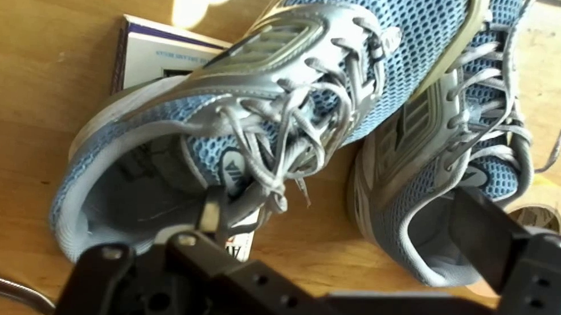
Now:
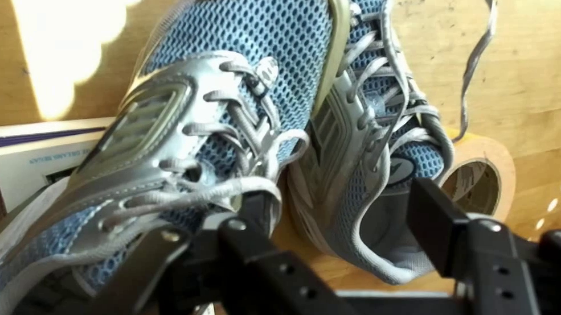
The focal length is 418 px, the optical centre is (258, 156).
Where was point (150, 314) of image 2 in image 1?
on the gripper
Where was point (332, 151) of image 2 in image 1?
[413, 140]
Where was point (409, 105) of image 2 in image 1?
[505, 122]
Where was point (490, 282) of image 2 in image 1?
on the gripper
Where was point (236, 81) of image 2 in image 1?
[362, 36]
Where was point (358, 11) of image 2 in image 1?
[489, 18]
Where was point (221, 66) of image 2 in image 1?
[354, 19]
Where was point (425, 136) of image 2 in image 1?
[509, 156]
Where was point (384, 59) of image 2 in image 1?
[497, 72]
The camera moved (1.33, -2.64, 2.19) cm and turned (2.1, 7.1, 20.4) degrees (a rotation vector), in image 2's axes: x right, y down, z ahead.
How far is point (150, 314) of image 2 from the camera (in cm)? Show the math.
Match in image 1: it moves with the camera, so can't triangulate
Estimated depth ≈ 9.0 cm
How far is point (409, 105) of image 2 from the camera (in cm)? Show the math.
Match in image 1: (505, 122)
Lens distortion: small
With the camera's turn undone = (505, 122) rotated by (-2.1, -7.1, -20.4) degrees = (417, 69)
Disparity in y = 69 − 105 = -36 px
Pixels from centre = 69 − 156 = -87 px
Depth = (focal length × move down − pixels from centre × move ahead) ÷ disparity = (418 × (-2.64) − (-87) × 2.19) ÷ (-36) = (-1103.52 − (-190.53)) ÷ (-36) = -912.99 ÷ (-36) = 25.4 cm
